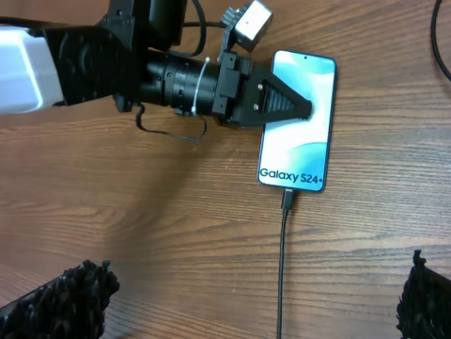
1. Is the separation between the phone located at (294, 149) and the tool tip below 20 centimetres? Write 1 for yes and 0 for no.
0
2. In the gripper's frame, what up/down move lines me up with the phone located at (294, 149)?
down: 5.4 centimetres
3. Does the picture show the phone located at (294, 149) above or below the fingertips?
above
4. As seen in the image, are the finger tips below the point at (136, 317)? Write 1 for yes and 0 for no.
0
